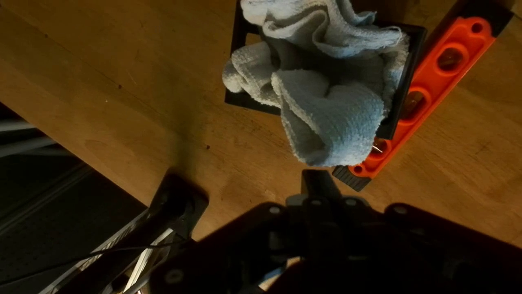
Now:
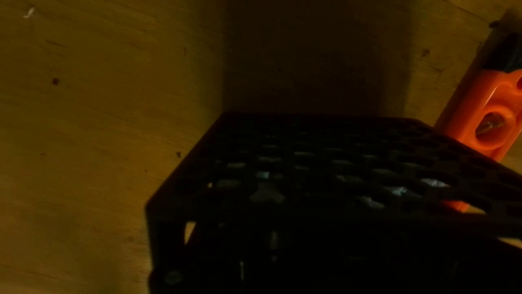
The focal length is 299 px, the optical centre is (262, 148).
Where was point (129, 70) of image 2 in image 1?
out of view
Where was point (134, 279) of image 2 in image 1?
[200, 126]
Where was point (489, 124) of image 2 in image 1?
[451, 58]
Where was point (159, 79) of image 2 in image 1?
out of view
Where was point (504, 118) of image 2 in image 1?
[462, 54]
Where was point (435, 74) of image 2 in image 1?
[419, 18]
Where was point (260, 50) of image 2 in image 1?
out of view
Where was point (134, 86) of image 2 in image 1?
out of view
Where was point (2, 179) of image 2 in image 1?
[150, 41]
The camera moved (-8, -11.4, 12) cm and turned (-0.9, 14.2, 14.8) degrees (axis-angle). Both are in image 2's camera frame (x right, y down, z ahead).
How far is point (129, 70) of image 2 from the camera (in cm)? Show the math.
Same point in image 1: out of view, so can't triangulate
Estimated depth ~ 19.8 cm
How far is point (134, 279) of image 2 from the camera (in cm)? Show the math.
Same point in image 1: (200, 126)
Lens distortion: small
With the camera's turn undone = (200, 126) rotated by (0.9, -14.2, -14.8) degrees = (113, 147)
Shift in y = 147 - 279 = -132 px
Pixels from centre = 147 - 148 = -1 px
Depth = (focal length * move down - pixels from centre * move ahead) / shift = (299 * (-11.4) - (-1) * 12) / (-132) = (-3408.6 - (-12)) / (-132) = -3396.6 / (-132) = 25.7 cm
